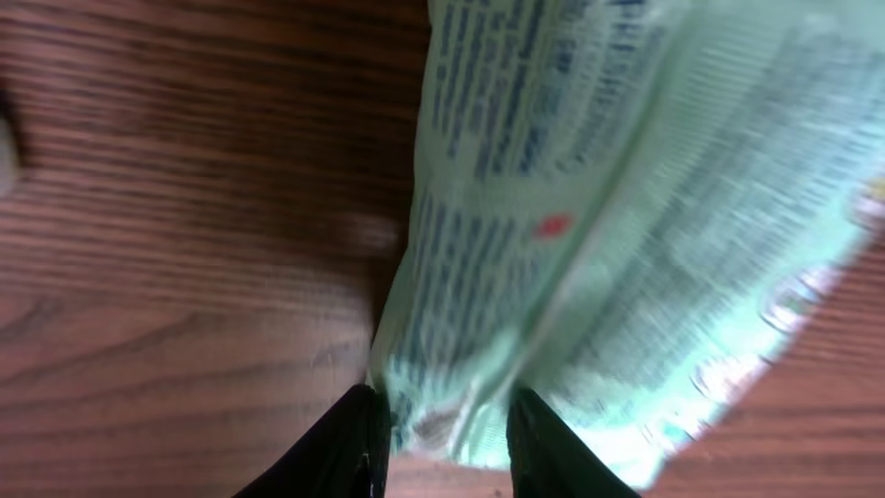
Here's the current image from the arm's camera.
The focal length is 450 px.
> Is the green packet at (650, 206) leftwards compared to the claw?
No
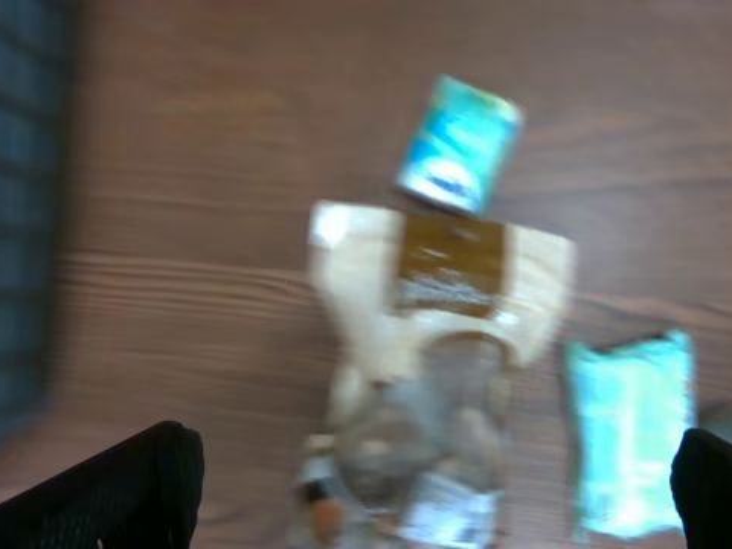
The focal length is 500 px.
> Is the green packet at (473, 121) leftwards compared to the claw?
No
